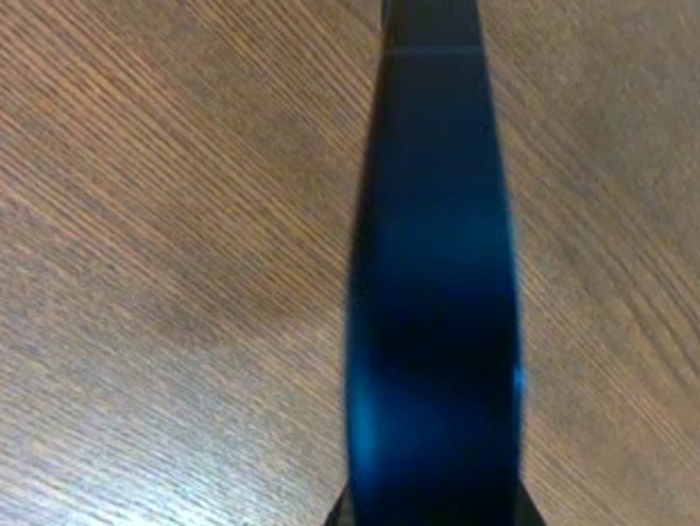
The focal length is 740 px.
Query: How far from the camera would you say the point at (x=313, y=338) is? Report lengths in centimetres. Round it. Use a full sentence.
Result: The z-distance from the camera to the point at (x=313, y=338) is 26 cm.
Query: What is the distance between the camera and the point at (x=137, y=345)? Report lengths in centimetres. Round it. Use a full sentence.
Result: From the viewpoint of this photo, the point at (x=137, y=345) is 23 cm away.
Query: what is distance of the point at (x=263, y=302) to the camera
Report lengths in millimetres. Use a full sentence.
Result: The point at (x=263, y=302) is at a depth of 246 mm.
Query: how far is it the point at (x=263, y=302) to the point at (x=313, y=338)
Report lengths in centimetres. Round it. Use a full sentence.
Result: Taking depth into account, the point at (x=263, y=302) and the point at (x=313, y=338) are 2 cm apart.
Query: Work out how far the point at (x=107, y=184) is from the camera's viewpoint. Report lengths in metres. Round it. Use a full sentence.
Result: The point at (x=107, y=184) appears at a camera distance of 0.22 m.
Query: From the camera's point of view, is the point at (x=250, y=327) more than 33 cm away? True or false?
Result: false
